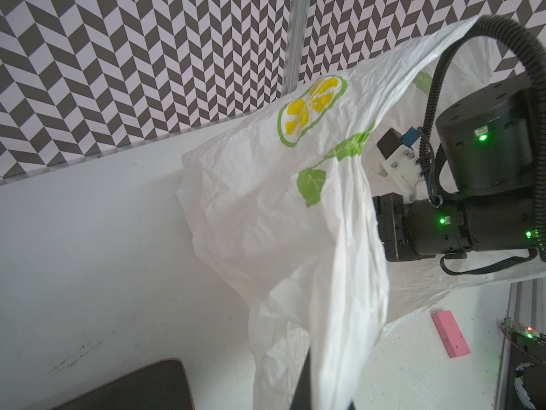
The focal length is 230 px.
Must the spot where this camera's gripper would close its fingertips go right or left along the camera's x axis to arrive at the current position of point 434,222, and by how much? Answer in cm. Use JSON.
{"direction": "right", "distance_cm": 12.9}

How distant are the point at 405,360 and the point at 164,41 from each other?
2.033ft

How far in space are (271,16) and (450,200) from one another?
22.39 inches

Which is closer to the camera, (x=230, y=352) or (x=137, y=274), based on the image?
(x=230, y=352)

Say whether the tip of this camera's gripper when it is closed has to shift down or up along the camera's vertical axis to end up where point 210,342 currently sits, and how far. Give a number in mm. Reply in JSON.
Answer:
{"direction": "down", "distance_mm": 97}

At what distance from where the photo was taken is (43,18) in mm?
381

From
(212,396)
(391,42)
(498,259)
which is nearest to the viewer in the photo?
(498,259)

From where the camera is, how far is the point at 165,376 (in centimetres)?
24.4

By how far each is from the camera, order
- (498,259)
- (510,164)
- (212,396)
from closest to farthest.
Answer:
(510,164) < (498,259) < (212,396)

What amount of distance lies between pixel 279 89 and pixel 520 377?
773 millimetres

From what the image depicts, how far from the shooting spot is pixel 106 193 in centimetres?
42.2

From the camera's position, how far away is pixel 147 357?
0.27 m

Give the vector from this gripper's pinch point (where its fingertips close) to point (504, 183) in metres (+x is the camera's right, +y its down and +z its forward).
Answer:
(0.142, -0.074, 0.044)

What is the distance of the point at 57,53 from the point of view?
0.41 metres

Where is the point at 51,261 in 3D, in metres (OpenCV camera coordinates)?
(-0.273, 0.069, 0.343)

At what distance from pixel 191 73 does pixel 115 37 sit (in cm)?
12.2

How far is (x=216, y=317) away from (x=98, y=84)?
1.324ft

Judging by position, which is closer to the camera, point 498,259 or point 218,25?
point 498,259

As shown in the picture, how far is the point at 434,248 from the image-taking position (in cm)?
18.9

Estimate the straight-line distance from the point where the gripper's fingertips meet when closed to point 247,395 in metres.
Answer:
0.21

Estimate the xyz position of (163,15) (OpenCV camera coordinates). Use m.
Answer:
(-0.172, -0.291, 0.446)

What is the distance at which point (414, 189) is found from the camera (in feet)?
0.73

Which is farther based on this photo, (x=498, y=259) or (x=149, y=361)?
(x=149, y=361)

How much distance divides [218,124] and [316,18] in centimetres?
33.5

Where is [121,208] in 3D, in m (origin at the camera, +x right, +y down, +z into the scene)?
(-0.226, 0.008, 0.403)

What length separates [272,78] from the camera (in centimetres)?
65.4

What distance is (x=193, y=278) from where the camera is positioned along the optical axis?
1.085 feet
